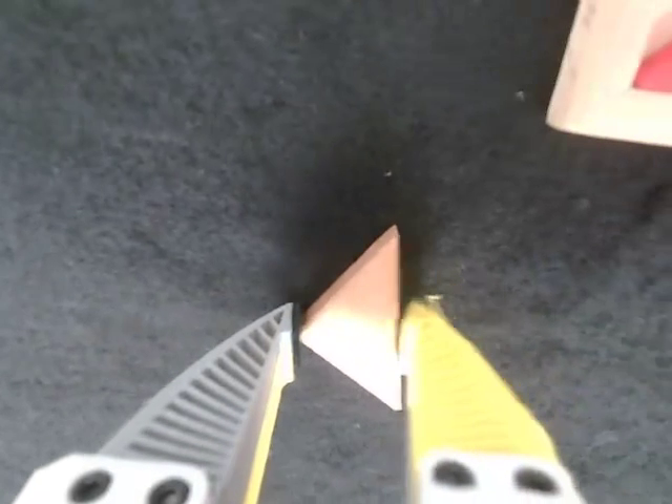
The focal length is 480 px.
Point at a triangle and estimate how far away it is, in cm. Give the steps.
Position in the image: (362, 316)
Opposite edges: (304, 319), (399, 318)
Size in the image = √((399 - 304)² + (319 - 318)²) = 95 px
True size ≈ 2.3 cm
Depth = focal length × true size / size in the image = 480 × 2.3 / 95 = 11.6 cm
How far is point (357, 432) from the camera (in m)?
0.13
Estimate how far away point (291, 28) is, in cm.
8.9
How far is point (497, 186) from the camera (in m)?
0.10
